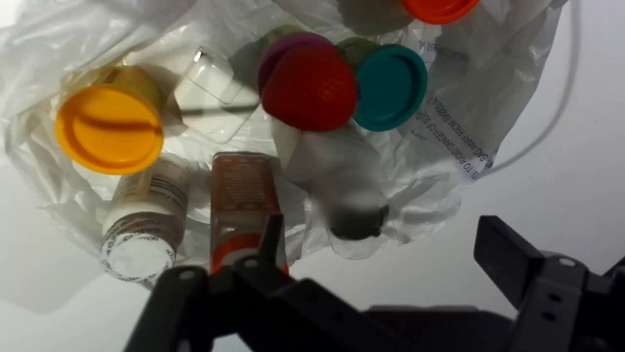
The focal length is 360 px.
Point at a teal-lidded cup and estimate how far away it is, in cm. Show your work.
Location: (390, 88)
Edge pixels: (388, 130), (393, 44)
Size in the image = √((393 − 388)² + (130 − 44)²) = 86 px
True size ≈ 4.9 cm
Depth = focal length × true size ÷ size in the image = 360 × 4.9 ÷ 86 = 20.5 cm
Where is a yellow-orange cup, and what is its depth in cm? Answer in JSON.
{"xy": [110, 129], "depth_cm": 19.1}
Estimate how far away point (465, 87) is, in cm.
24.2
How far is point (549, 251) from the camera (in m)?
0.45
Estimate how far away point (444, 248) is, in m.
0.40
